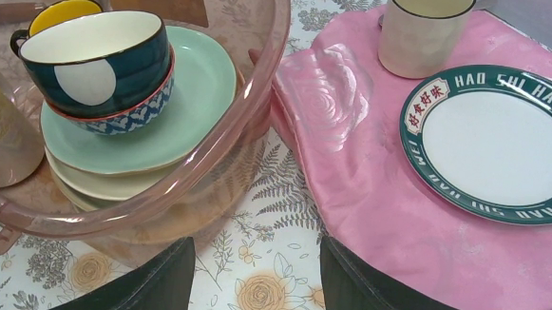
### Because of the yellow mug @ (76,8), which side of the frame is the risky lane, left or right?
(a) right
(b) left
(b)

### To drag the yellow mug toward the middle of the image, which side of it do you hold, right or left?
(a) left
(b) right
(b)

